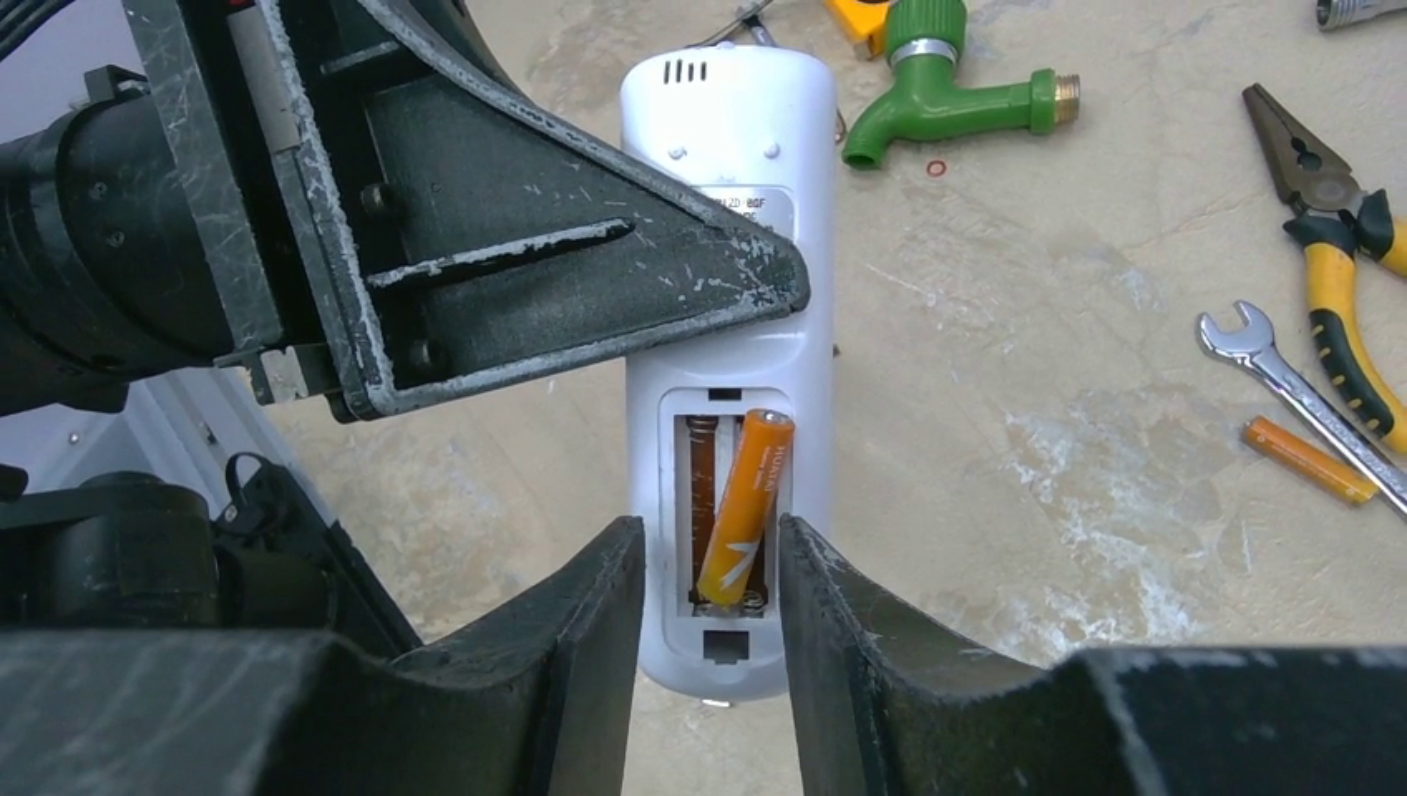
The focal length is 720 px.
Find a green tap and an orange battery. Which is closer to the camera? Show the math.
Green tap: at (925, 108), depth: about 33.7 cm
Orange battery: at (749, 493), depth: about 14.6 cm
Depths: 14.6 < 33.7
Closer to the camera: orange battery
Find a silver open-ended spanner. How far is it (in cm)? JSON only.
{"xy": [1243, 347], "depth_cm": 27.8}
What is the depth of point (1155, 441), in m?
0.28
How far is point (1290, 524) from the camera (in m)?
0.26
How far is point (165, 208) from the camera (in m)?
0.14
